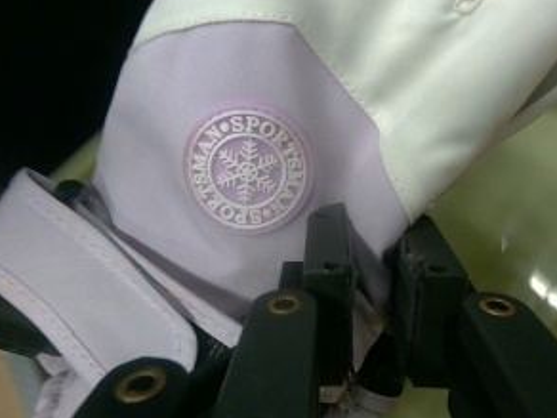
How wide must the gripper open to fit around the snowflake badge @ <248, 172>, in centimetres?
The physical width of the snowflake badge @ <248, 172> comes out to 2.9 cm.
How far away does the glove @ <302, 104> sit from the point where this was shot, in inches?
The glove @ <302, 104> has a depth from the camera of 3.7 in.
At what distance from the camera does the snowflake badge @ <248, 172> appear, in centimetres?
Seen from the camera, the snowflake badge @ <248, 172> lies at a depth of 9.7 cm.
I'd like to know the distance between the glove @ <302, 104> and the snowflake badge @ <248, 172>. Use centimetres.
distance from the glove @ <302, 104> to the snowflake badge @ <248, 172> is roughly 2.0 cm
